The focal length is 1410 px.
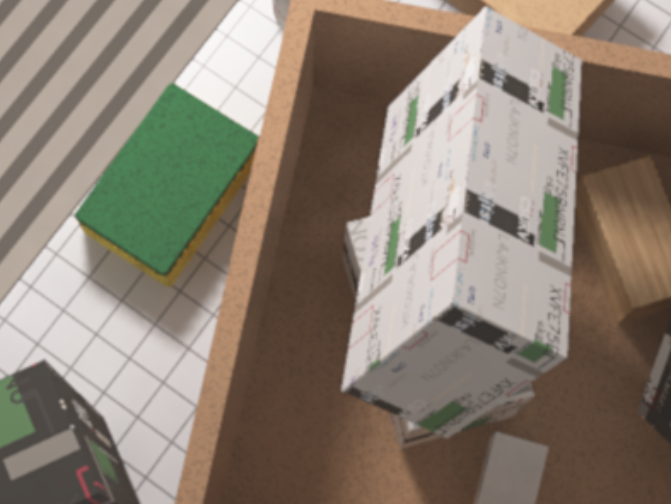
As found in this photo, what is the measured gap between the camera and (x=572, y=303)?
84.1 centimetres

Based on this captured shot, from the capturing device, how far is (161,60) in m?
1.859

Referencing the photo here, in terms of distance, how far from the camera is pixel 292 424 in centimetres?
82.0

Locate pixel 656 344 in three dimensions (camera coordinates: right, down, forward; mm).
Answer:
(189, 54, 836)

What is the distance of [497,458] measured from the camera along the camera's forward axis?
79.3cm

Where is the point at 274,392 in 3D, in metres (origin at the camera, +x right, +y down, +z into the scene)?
(-0.036, 0.082, 0.824)

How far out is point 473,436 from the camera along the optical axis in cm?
82.0

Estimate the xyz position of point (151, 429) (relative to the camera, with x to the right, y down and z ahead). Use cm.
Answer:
(-10.7, 10.3, 82.0)

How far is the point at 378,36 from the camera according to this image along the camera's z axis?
0.777 metres

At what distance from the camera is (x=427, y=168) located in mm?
683

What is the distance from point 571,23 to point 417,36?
12.8 cm

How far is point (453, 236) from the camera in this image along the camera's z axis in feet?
2.039

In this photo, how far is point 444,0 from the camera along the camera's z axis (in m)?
0.891
